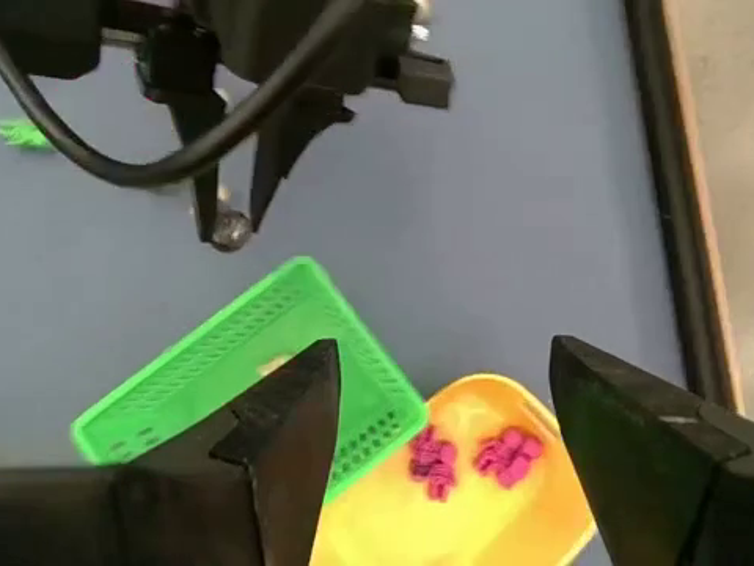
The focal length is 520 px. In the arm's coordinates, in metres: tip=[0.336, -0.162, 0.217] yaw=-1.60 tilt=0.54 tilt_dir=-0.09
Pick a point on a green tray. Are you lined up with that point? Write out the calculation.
Green tray: at (291, 312)
Spot straight below the gripper: (403, 370)
Offset right in the image ≈ -0.067 m
Offset up in the image ≈ 0.035 m
Image right, in the arm's axes = (cos(yaw), sin(yaw)) = (cos(-1.60), sin(-1.60)) = (-0.029, -1.000)
Image up, in the arm's axes = (-sin(yaw), cos(yaw)) = (1.000, -0.029)
Move = offset right × image right + offset up × image up = -0.067 × (-0.029, -1.000) + 0.035 × (1.000, -0.029) = (0.037, 0.066) m
Target = tip + move = (0.336, -0.162) + (0.037, 0.066) = (0.373, -0.096) m
Length of the move = √(0.037² + 0.066²) = 0.076 m
Lined up (within 0.02 m)? 0.076 ≥ 0.02, so no
